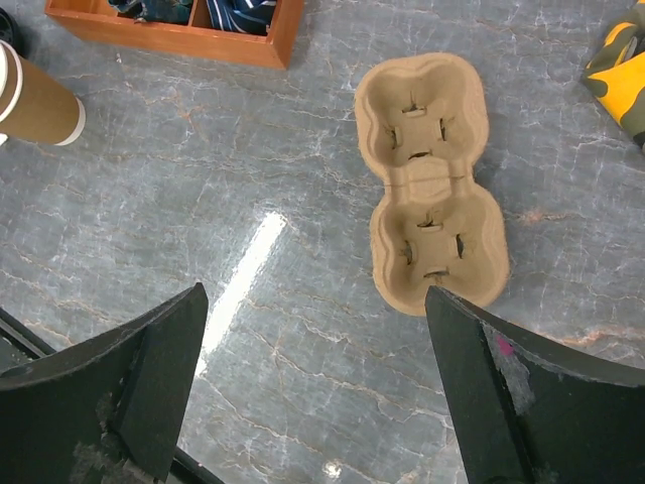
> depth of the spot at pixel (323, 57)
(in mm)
399 mm
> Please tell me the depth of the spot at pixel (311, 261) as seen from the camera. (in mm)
385 mm
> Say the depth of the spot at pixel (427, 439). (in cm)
35.2 cm
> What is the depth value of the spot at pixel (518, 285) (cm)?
34.7 cm
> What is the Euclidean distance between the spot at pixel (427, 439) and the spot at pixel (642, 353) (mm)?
193 mm
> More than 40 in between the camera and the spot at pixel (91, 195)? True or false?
false
